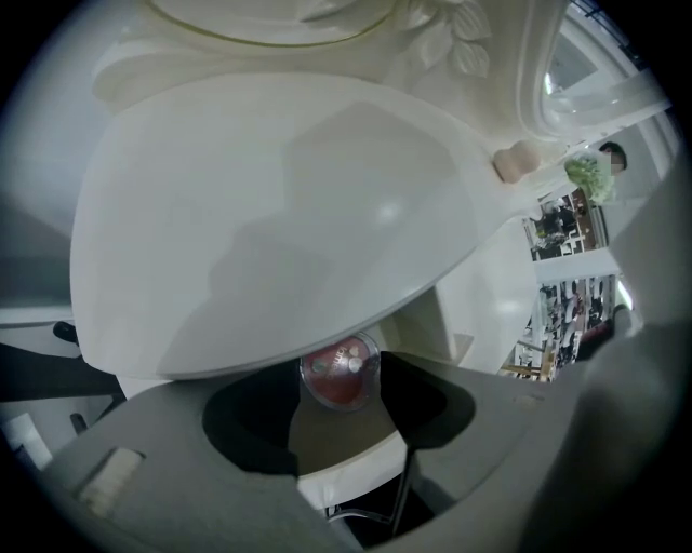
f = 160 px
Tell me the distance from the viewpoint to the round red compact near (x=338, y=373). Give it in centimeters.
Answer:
9.3
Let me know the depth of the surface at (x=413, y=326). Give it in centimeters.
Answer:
11.3
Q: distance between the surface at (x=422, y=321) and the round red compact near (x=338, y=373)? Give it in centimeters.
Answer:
6.5
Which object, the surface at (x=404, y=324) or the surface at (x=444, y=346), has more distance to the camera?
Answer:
surface at (x=404, y=324)
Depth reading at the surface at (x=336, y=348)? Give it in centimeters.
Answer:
9.4
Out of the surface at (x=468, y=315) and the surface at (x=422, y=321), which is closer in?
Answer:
surface at (x=422, y=321)
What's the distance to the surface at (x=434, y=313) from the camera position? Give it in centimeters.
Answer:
9.4
